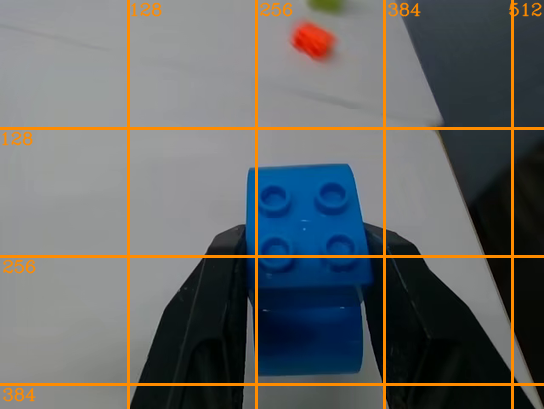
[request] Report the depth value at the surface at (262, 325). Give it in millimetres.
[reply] 88
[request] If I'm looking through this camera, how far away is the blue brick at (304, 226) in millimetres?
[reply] 86
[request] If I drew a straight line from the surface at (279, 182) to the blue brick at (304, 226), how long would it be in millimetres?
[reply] 15
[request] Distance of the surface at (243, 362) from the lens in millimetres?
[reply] 76
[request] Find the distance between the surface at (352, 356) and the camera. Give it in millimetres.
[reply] 87
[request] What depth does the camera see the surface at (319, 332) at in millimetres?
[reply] 87
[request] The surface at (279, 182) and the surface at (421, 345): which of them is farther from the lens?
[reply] surface at (279, 182)
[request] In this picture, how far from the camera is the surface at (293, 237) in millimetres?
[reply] 85
